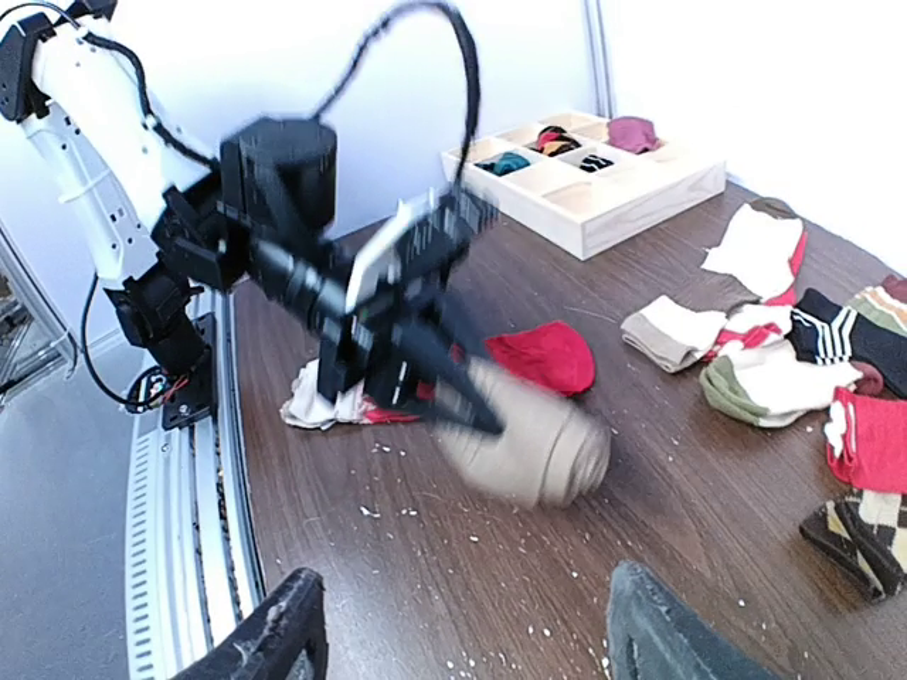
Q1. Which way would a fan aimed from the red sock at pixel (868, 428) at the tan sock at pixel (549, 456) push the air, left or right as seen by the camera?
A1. Left

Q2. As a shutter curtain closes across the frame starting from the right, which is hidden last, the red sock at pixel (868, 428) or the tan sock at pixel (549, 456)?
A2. The tan sock

